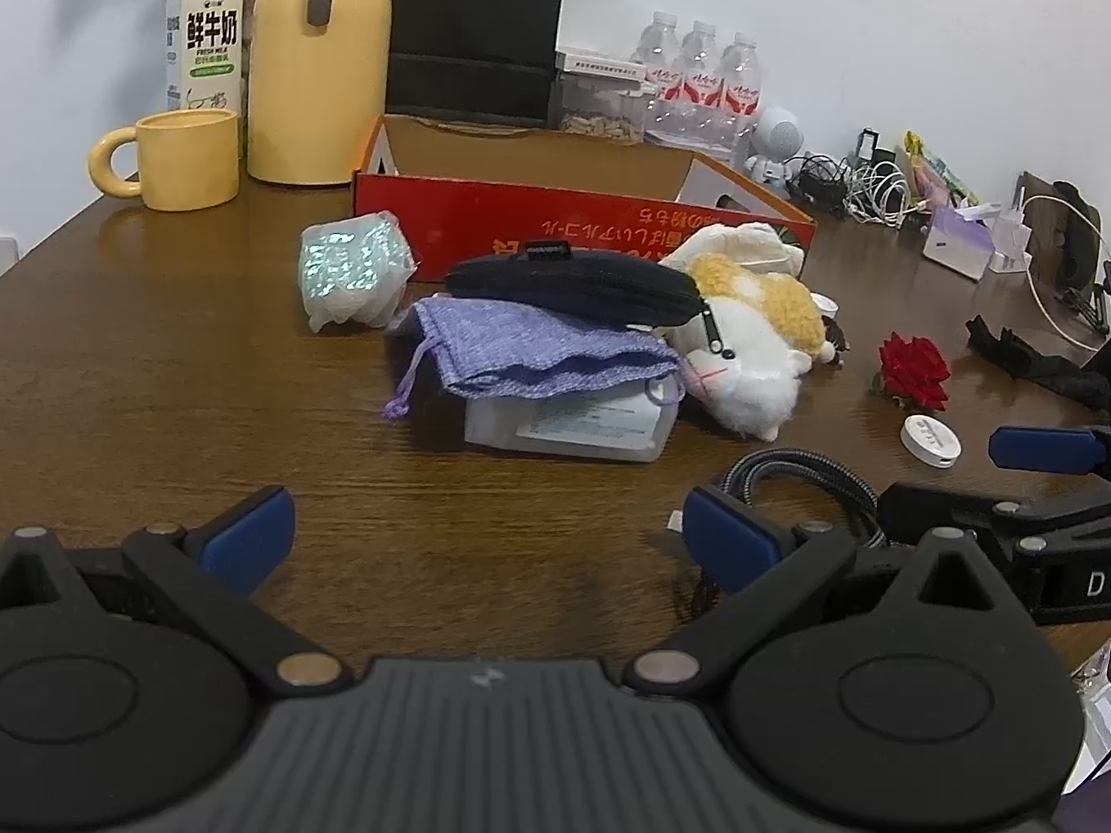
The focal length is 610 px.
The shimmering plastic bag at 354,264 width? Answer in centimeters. ~5.9 cm
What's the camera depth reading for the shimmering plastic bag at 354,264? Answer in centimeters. ~29.8 cm
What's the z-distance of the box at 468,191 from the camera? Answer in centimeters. ~35.7 cm
